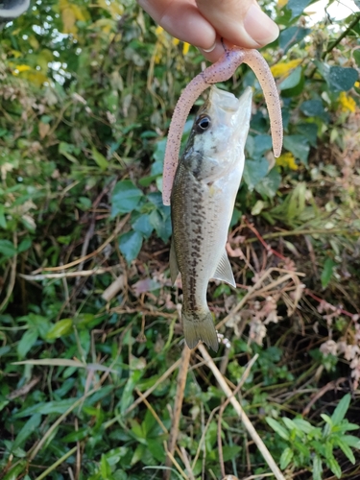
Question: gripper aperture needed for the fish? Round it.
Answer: Approximately 3 centimeters.

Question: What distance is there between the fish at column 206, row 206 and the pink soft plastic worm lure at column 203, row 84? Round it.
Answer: Approximately 5 centimeters.

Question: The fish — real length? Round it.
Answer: Approximately 12 centimeters.

